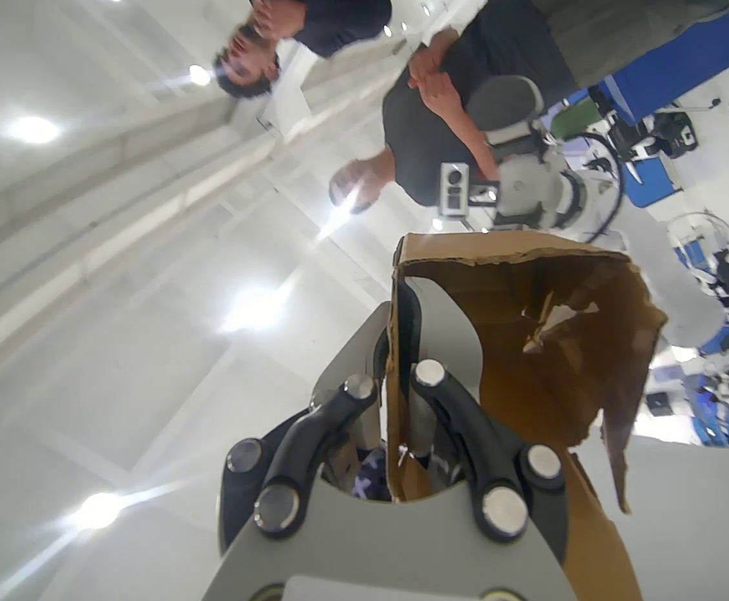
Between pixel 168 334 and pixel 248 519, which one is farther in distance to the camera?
pixel 168 334

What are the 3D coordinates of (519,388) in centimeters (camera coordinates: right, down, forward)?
(9.0, 5.0, 16.8)

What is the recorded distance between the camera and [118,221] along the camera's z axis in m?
3.143

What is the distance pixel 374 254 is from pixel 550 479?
475.3 cm

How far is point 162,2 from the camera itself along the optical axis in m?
3.145

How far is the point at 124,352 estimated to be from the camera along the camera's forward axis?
3.432 metres

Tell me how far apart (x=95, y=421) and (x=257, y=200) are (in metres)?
3.162

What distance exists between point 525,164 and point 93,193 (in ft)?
13.226

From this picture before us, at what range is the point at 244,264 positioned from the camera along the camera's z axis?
4.101 meters

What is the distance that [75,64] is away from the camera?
2.562 m

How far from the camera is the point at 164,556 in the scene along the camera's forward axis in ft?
10.251

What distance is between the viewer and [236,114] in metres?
4.469

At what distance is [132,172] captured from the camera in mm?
3371

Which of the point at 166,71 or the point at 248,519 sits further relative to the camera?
the point at 166,71

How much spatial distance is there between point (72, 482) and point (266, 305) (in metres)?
2.569

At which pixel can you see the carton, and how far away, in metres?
(545, 346), 0.164 metres

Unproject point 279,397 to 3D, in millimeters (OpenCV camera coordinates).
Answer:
(-983, 1181, 3835)

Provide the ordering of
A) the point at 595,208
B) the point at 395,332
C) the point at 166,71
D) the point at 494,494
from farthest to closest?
the point at 166,71 → the point at 595,208 → the point at 395,332 → the point at 494,494
